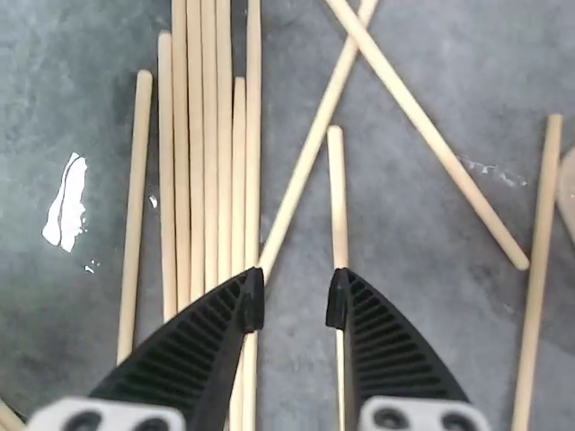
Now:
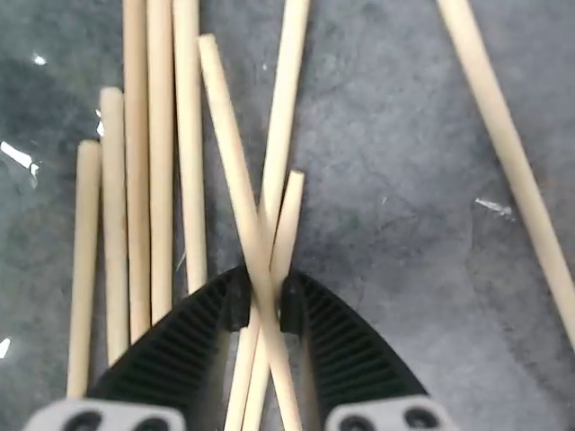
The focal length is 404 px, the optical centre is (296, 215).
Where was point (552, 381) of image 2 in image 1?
[494, 238]
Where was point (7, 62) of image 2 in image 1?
[100, 36]
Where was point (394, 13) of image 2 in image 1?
out of view
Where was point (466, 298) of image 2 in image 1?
[413, 172]
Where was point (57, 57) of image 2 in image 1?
[131, 30]
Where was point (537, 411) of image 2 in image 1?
[490, 268]
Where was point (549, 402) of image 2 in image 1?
[497, 259]
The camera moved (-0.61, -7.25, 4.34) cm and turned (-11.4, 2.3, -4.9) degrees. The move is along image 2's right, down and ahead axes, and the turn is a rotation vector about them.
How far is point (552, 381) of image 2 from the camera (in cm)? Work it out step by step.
Match in image 1: (494, 238)
Lens distortion: small
Without the rotation = (494, 238) rotated by (11.4, -2.3, 4.9) degrees = (476, 174)
Disparity in y = 174 - 381 = -207 px
Pixels from centre = 174 - 215 = -41 px
Depth = (focal length * move down - pixels from centre * move ahead) / disparity = (404 * (-7.25) - (-41) * 4.34) / (-207) = (-2929 - (-177.94)) / (-207) = -2751.06 / (-207) = 13.3 cm
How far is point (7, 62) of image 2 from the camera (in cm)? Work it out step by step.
Match in image 1: (100, 36)
Lens distortion: small
Without the rotation = (100, 36) rotated by (11.4, -2.3, 4.9) degrees = (75, -97)
Disparity in y = -97 - 62 = -159 px
Pixels from centre = -97 - 215 = -312 px
Depth = (focal length * move down - pixels from centre * move ahead) / disparity = (404 * (-7.25) - (-312) * 4.34) / (-159) = (-2929 - (-1354.08)) / (-159) = -1574.92 / (-159) = 9.9 cm
